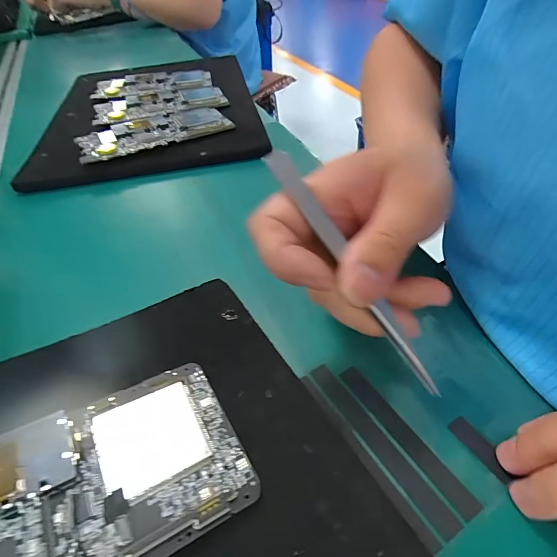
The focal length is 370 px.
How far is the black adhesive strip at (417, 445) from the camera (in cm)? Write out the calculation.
Endpoints: (344, 370), (476, 515)
Actual size ≈ 9.4 cm
Apparent size = √((476 - 344)² + (515 - 370)²) = 196 px
Depth = focal length · actual size / apparent size = 370 · 9.4 / 196 = 17.7 cm
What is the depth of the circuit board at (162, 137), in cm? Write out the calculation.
Endpoints: (79, 153), (227, 118)
Actual size ≈ 16.8 cm
Apparent size = √((227 - 79)² + (153 - 118)²) = 152 px
Depth = focal length · actual size / apparent size = 370 · 16.8 / 152 = 40.9 cm
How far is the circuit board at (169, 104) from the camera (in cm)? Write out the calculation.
Endpoints: (94, 114), (223, 94)
Actual size ≈ 16.8 cm
Apparent size = √((223 - 94)² + (114 - 94)²) = 131 px
Depth = focal length · actual size / apparent size = 370 · 16.8 / 131 = 47.5 cm
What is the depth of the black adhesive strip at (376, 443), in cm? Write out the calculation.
Endpoints: (312, 370), (456, 534)
Actual size ≈ 10.4 cm
Apparent size = √((456 - 312)² + (534 - 370)²) = 218 px
Depth = focal length · actual size / apparent size = 370 · 10.4 / 218 = 17.7 cm
